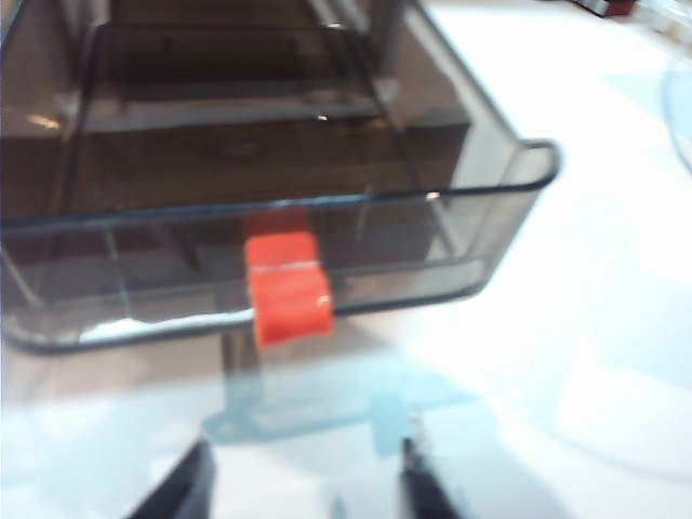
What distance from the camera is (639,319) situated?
0.285 meters

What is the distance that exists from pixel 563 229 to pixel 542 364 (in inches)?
4.68

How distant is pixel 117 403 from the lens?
208 millimetres

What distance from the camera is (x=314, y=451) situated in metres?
0.206

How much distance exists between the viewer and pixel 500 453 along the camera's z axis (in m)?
0.217

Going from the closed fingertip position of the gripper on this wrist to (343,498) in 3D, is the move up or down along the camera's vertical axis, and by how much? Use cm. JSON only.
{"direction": "down", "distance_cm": 5.6}

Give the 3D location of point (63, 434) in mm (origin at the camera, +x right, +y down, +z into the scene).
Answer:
(-116, 69, 196)

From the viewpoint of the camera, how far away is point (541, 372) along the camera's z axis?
0.249 m

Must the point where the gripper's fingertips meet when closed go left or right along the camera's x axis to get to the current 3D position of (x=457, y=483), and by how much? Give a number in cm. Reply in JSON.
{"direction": "right", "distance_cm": 5.2}

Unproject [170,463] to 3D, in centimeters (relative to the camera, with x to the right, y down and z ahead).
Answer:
(-7.3, 8.0, 19.4)

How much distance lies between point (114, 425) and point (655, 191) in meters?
0.397

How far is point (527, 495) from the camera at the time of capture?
205 mm

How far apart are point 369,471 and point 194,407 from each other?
7.9cm

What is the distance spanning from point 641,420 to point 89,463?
246 mm

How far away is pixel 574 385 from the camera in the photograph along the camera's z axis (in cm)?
24.7

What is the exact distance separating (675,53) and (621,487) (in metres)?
0.575

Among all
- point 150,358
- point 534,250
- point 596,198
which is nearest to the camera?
point 150,358

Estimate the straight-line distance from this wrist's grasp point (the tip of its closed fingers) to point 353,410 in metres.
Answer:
0.129

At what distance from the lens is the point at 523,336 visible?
264 millimetres

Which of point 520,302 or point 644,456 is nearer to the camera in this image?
point 644,456

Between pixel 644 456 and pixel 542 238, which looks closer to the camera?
pixel 644 456

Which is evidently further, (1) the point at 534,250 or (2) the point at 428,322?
(1) the point at 534,250

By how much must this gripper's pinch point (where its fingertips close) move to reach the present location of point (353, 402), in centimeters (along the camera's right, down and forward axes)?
(0.8, 2.7, 12.8)

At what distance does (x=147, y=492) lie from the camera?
186mm

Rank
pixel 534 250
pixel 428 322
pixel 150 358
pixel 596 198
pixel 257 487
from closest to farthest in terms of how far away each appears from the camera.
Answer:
1. pixel 257 487
2. pixel 150 358
3. pixel 428 322
4. pixel 534 250
5. pixel 596 198

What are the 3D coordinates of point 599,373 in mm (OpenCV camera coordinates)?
(126, 58, 254)

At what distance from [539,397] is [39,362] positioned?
0.752 ft
